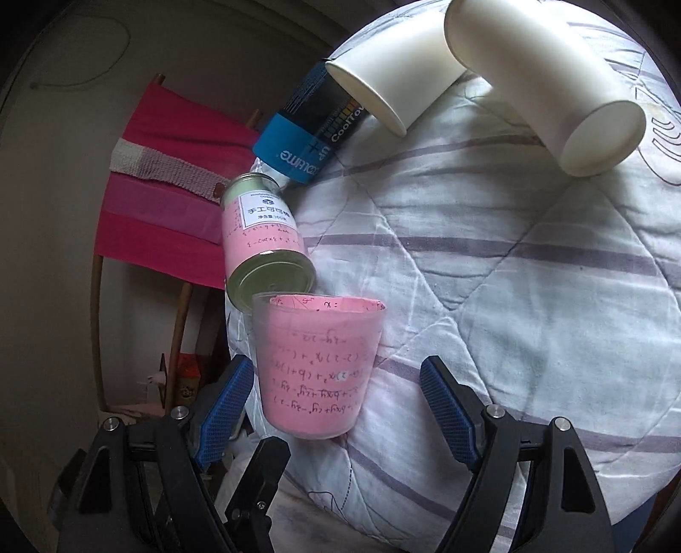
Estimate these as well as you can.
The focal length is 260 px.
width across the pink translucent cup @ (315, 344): 0.056 m
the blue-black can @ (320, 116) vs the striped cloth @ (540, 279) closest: The striped cloth
